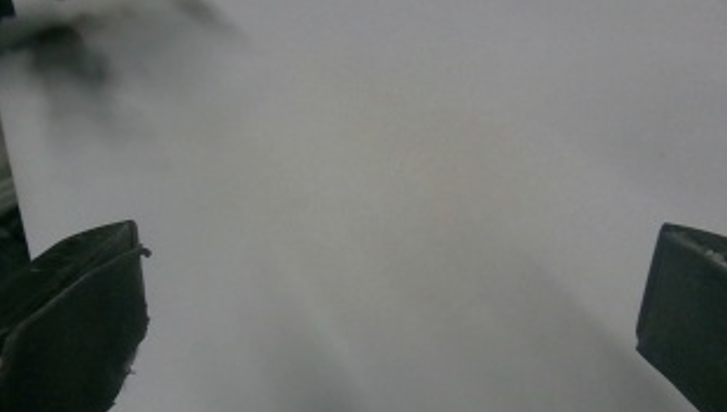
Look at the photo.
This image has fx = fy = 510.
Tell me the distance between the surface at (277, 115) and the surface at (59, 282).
~0.216 m.
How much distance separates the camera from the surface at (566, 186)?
~0.222 m.
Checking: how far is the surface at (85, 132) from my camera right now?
~0.279 m.
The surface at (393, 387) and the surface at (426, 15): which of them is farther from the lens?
The surface at (426, 15).
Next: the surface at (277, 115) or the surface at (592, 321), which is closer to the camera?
The surface at (592, 321).
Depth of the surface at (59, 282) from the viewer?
~0.065 m.
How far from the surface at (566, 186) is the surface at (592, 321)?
~0.065 m.
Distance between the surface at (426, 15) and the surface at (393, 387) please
~0.243 m.
